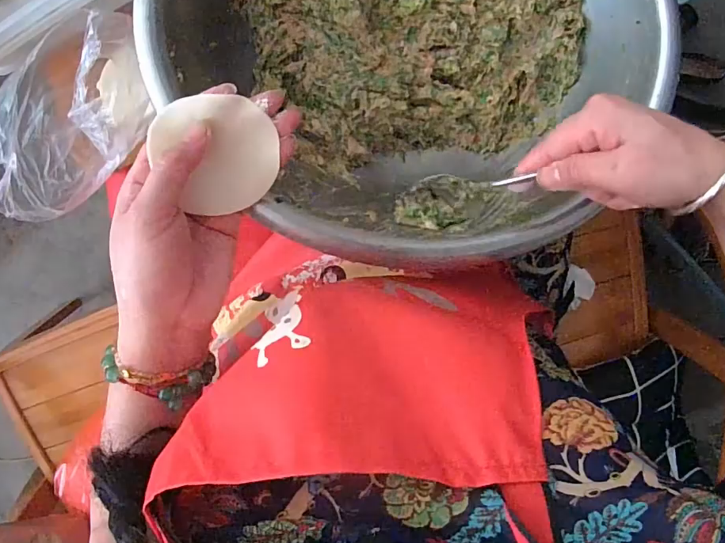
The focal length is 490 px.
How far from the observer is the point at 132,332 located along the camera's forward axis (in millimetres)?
245

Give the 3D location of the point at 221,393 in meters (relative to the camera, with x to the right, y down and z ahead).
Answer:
(-0.071, 0.060, 0.232)

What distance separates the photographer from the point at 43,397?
2.217 feet

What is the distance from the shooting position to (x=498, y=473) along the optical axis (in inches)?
7.25

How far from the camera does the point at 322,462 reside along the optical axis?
0.17m

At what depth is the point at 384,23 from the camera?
1.156 feet

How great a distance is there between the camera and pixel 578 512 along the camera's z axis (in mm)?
170

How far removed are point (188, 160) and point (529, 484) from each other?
0.731 ft

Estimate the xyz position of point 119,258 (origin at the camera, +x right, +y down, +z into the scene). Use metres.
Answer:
(-0.128, -0.010, 0.235)

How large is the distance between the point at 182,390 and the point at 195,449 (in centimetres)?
8.6

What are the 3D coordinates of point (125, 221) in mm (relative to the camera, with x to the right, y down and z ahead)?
(-122, -29, 232)

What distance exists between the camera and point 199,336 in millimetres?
273

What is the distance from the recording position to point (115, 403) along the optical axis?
275mm

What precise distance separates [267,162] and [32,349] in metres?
0.58

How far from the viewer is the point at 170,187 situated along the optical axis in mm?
231
